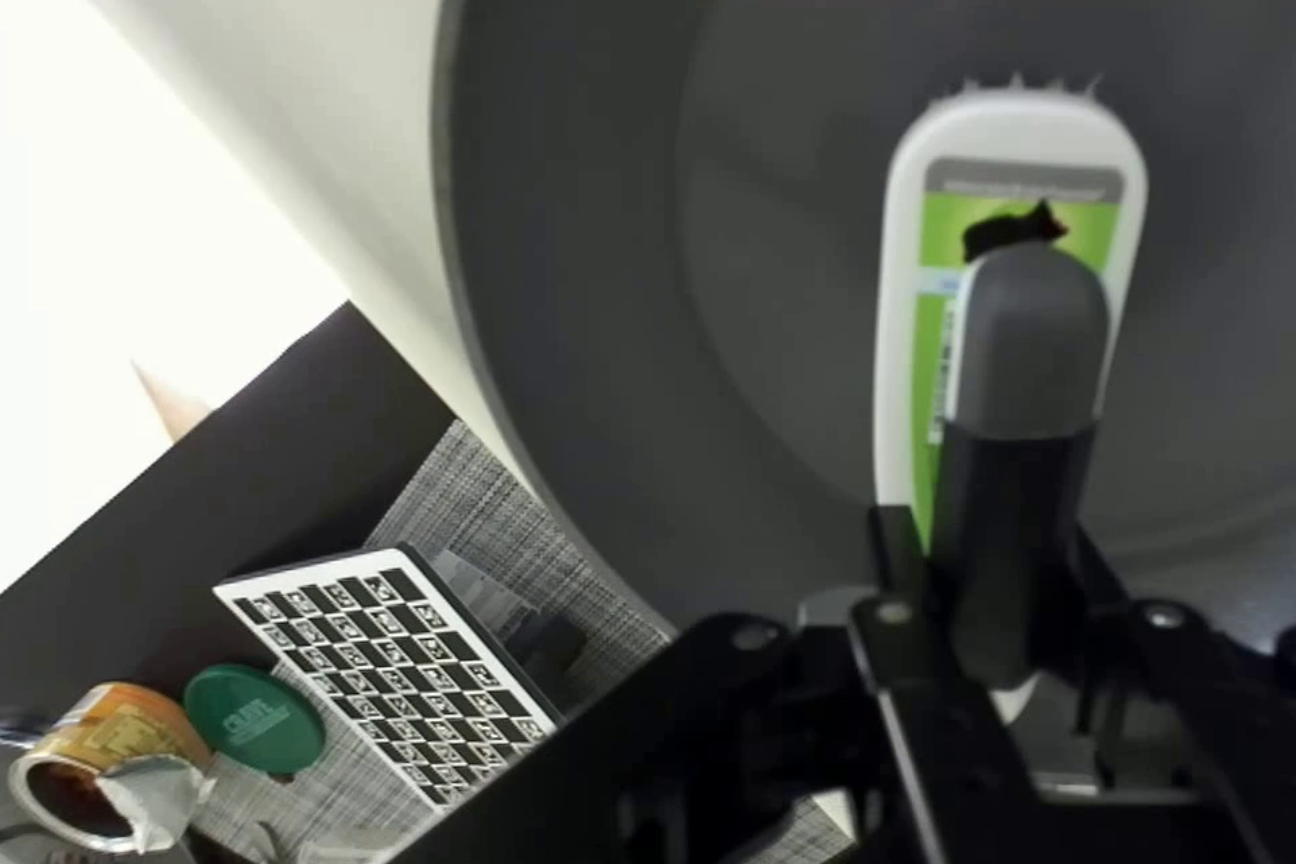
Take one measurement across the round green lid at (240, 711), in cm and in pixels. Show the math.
True size ≈ 9.2 cm
Opposite edges: (187, 685), (322, 752)
Apparent size = √((322 - 187)² + (752 - 685)²) = 151 px
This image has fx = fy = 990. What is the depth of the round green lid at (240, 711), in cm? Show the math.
Distance = focal length · true size / apparent size = 990 · 9.2 / 151 = 60.3 cm
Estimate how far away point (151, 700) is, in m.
0.628
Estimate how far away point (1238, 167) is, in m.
0.179
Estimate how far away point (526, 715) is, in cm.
49.4
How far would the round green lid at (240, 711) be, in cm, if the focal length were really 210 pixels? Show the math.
Distance = focal length · true size / apparent size = 210 · 9.2 / 151 = 12.8 cm
